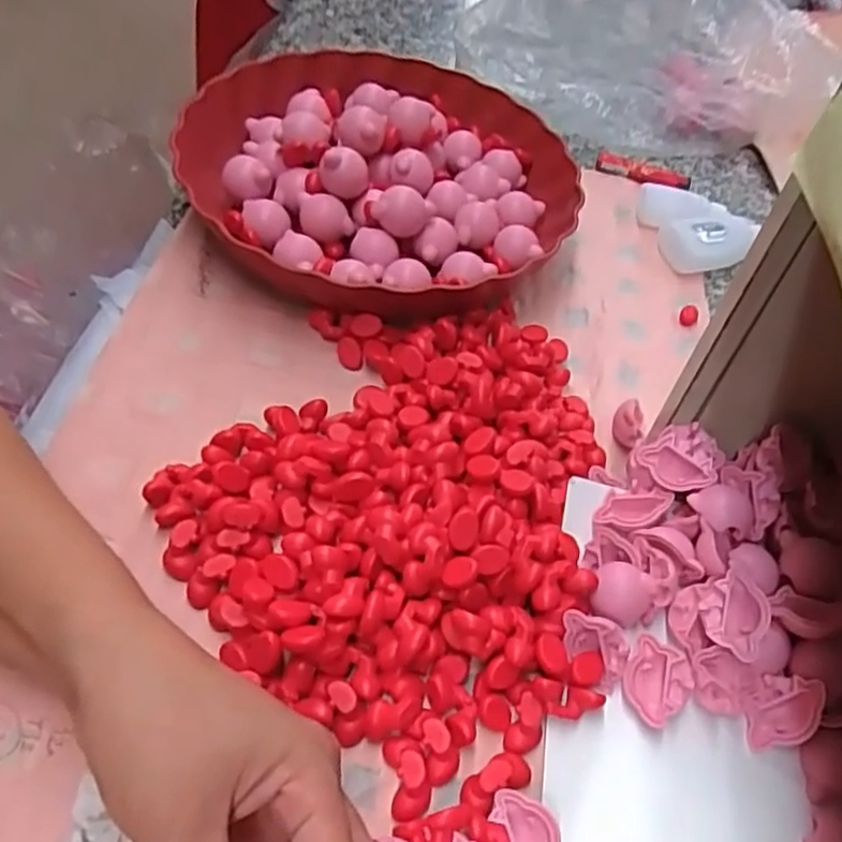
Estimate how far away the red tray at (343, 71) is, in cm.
47.5
